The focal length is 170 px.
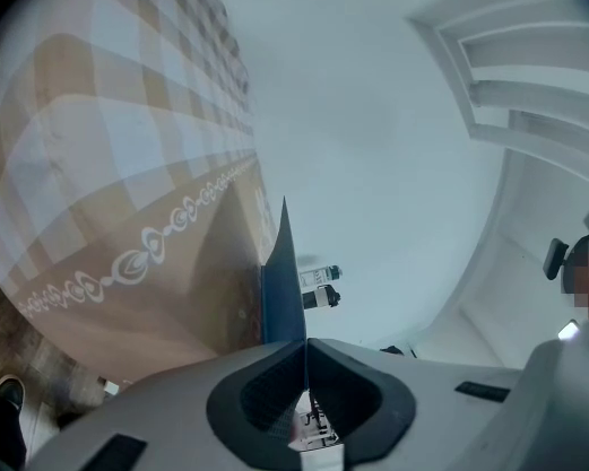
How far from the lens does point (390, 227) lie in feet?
2.706

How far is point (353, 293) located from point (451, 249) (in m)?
0.867

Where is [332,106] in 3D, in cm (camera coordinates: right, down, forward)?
(13.3, -48.2, 54.3)

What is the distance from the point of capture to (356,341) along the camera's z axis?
1.438 m

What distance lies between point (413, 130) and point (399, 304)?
50.97 inches

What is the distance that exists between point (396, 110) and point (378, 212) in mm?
474

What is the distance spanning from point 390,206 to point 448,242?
68.5 cm

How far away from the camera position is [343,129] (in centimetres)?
58.6

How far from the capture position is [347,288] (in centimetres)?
100.9

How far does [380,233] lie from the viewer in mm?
835

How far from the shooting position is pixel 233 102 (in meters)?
0.326

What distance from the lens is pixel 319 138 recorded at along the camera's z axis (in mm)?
596

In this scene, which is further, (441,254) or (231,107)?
(441,254)

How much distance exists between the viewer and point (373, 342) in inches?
60.33

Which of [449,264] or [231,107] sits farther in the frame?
[449,264]

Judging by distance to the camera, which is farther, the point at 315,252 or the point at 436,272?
the point at 436,272

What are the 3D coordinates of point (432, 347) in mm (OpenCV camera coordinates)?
(2114, 1718, 1814)
